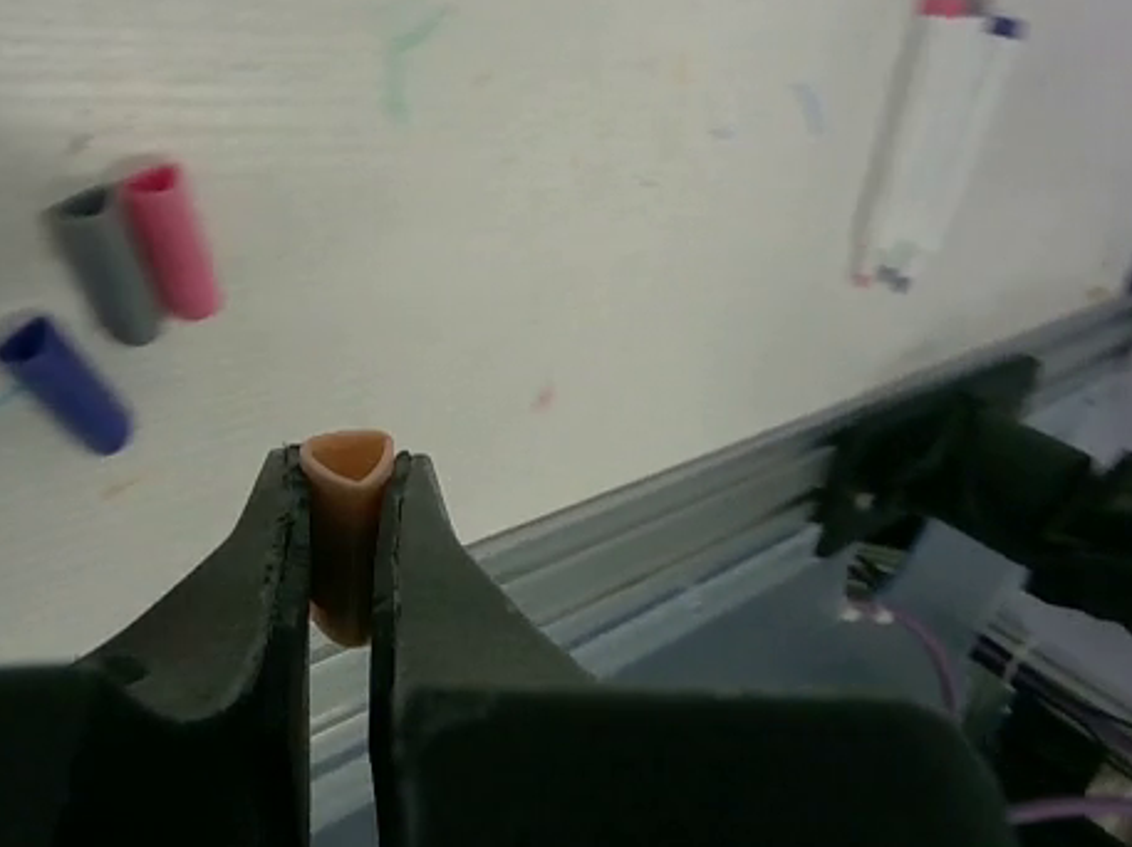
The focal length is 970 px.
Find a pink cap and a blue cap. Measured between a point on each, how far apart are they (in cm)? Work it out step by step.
Pink cap: at (159, 206), depth ≈ 17.9 cm
Blue cap: at (40, 357), depth ≈ 17.7 cm
Difference in the image plane ≈ 3.5 cm
Depth difference = 17.9 − 17.7 = 0.2 cm
Straight-line distance = √(difference in the image plane² + depth difference²) = √(3.5² + 0.2²) = 3.5 cm
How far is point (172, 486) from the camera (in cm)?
21.9
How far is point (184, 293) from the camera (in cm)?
19.0
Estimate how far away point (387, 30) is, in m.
0.205
